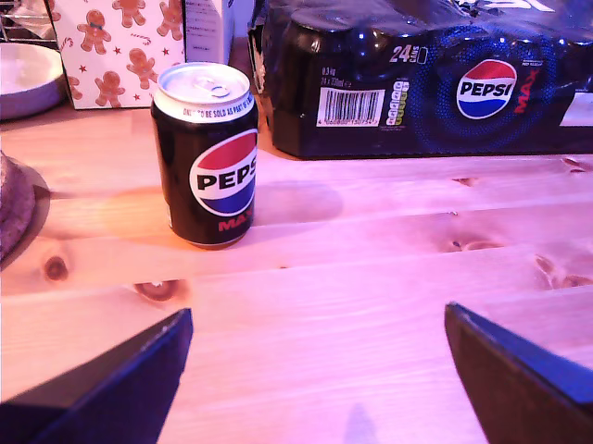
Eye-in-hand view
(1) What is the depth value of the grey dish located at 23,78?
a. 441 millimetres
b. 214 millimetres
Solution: a
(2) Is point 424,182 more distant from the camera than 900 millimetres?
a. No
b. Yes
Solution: a
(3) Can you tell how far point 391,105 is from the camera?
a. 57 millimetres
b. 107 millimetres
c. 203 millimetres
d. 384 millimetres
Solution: d
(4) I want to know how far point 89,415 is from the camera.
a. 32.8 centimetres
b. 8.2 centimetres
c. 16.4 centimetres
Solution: b
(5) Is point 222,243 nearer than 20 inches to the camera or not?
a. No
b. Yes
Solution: b
